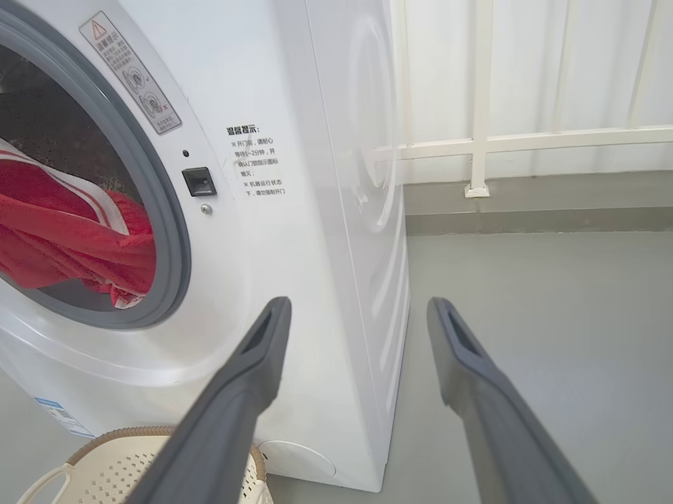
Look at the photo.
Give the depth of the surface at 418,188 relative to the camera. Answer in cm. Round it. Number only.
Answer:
99
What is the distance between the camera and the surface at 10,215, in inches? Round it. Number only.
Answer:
11
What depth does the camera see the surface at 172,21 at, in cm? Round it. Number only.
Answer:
18
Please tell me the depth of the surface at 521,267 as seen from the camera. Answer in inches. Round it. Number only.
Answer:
30
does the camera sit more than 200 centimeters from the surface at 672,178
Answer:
No.
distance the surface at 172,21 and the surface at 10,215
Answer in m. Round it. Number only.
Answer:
0.24
